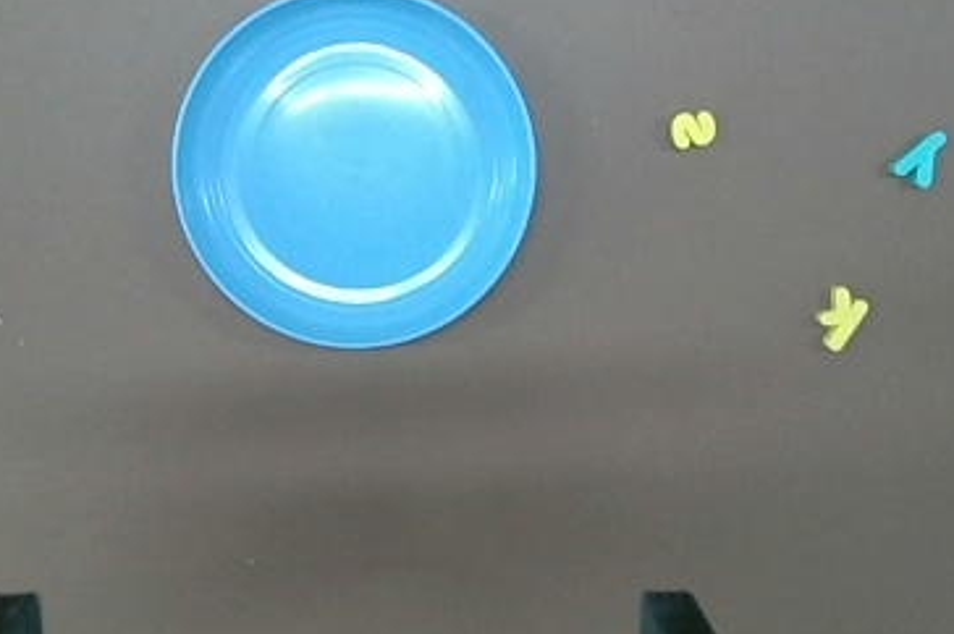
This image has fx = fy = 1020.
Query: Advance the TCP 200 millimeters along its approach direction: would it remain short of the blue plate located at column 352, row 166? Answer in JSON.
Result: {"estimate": true}
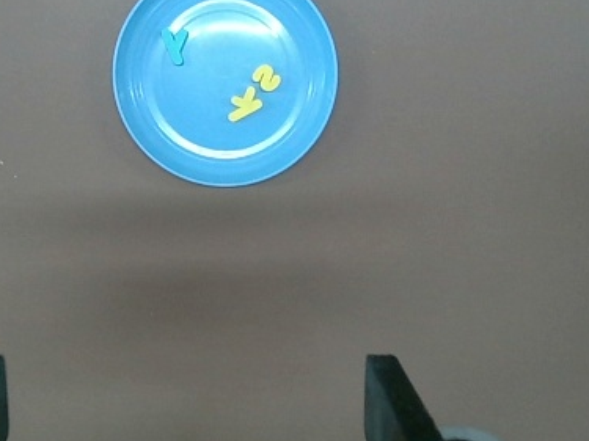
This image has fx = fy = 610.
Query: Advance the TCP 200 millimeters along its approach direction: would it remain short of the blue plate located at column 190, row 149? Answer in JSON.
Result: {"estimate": true}
